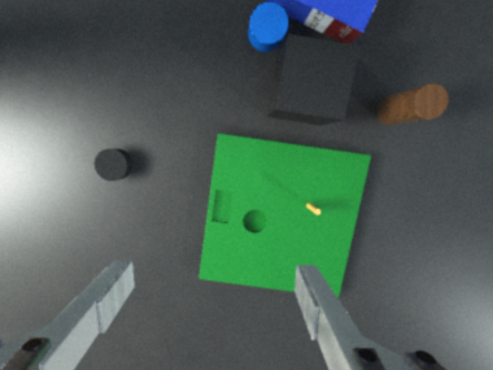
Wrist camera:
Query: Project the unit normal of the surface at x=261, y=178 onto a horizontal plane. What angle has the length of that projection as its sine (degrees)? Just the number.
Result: 0
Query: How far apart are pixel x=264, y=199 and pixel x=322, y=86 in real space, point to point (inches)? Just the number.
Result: 4.6
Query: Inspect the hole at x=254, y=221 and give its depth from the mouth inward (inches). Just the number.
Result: 0.3
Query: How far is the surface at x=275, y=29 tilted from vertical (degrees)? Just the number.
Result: 89
